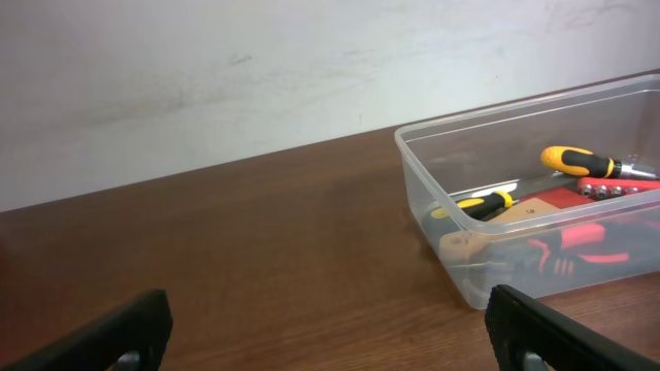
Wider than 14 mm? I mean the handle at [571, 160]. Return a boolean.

True

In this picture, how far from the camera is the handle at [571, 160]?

About 37.6 cm

